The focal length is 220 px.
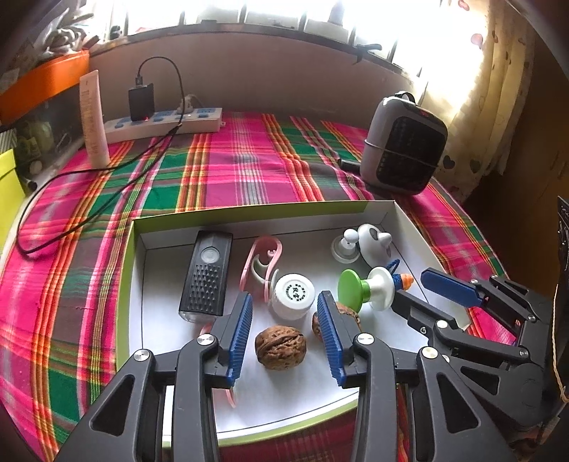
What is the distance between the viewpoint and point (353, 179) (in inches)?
11.04

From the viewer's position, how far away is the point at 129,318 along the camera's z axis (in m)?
0.10

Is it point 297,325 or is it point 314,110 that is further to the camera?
point 314,110

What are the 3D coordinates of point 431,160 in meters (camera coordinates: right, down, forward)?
(0.201, -0.111, 0.237)

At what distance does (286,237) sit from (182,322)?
10.9 cm

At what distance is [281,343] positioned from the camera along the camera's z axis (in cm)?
10.9

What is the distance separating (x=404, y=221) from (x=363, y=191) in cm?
9.1

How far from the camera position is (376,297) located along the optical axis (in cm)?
14.2

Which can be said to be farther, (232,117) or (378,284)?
(232,117)

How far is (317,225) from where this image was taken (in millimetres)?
194

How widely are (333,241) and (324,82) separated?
0.46m

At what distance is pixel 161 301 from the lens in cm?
13.1

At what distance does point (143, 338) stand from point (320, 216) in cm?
16.8

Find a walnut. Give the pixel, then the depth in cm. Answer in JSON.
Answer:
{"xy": [280, 348], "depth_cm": 10.7}

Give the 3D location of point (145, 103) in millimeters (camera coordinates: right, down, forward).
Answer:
(-241, -241, 268)

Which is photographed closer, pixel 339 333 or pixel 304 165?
pixel 339 333

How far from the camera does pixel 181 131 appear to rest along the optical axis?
300 mm

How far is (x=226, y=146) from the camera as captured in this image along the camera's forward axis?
28.8 cm
